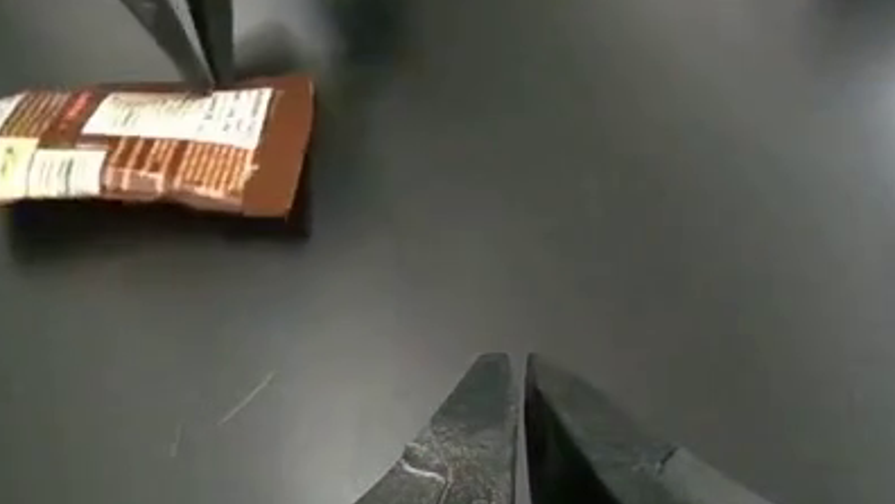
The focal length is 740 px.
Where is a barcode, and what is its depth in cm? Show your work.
Location: (222, 116)
Endpoints: (91, 118), (265, 118)
Span in the image = 265 − 91 = 174 px
True span ≈ 6.5 cm
Depth = focal length × true span ÷ span in the image = 740 × 6.5 ÷ 174 = 27.6 cm
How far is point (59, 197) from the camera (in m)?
0.260
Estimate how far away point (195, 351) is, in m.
0.248
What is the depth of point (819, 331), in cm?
24.0
